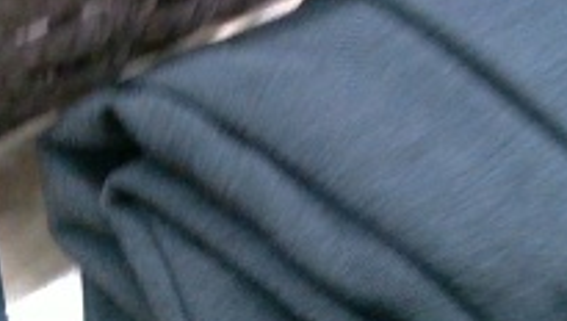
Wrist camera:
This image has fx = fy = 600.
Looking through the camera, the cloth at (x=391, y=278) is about 114 mm away.
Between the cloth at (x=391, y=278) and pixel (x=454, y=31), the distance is 62 mm.
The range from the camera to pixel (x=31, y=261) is 127 mm.
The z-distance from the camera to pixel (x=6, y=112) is 131 mm.
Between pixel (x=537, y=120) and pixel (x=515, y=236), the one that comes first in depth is pixel (x=515, y=236).
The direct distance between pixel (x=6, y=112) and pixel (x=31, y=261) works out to 33 mm.
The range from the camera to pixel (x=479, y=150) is 129 mm.
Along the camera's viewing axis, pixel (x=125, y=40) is 138 mm out.
